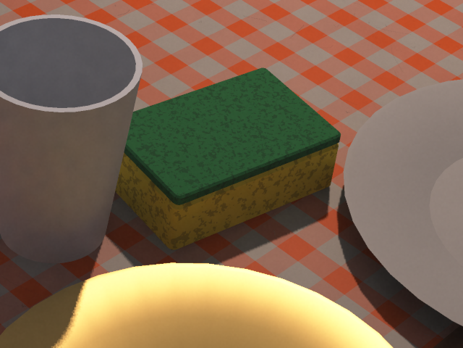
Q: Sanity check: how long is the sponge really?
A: roughly 4.4 in
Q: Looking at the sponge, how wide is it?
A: roughly 3.0 in
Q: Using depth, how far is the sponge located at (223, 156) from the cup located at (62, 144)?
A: roughly 4.1 in
